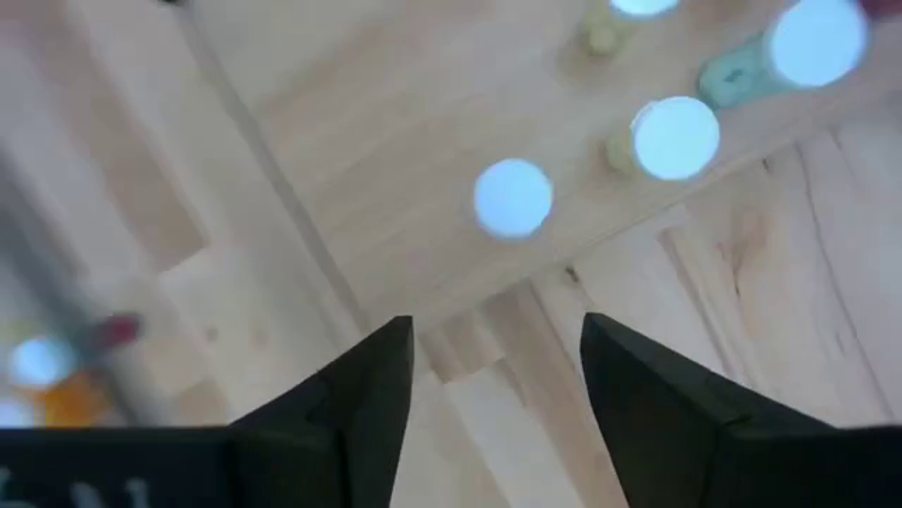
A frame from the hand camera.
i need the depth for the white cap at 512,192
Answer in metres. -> 0.151 metres
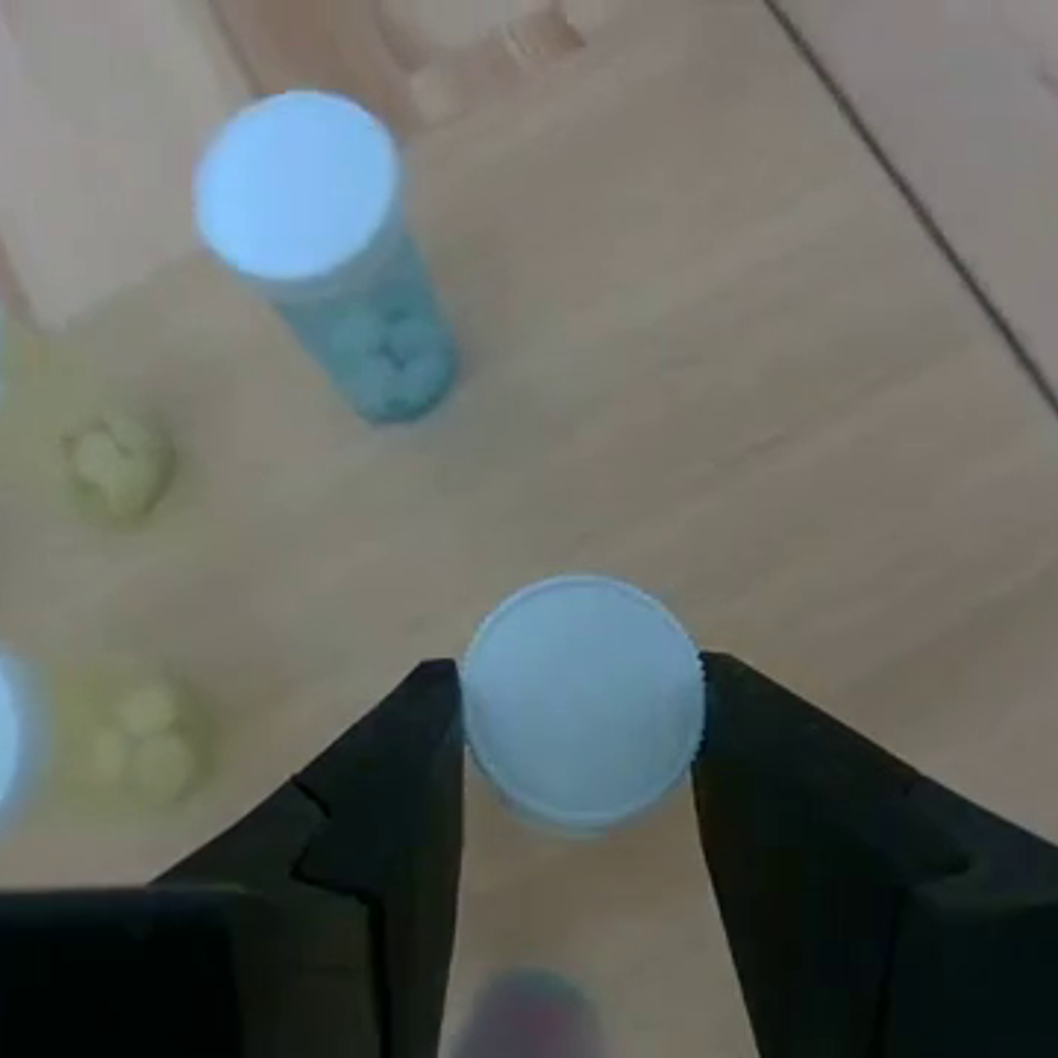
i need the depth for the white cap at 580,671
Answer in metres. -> 0.101 metres
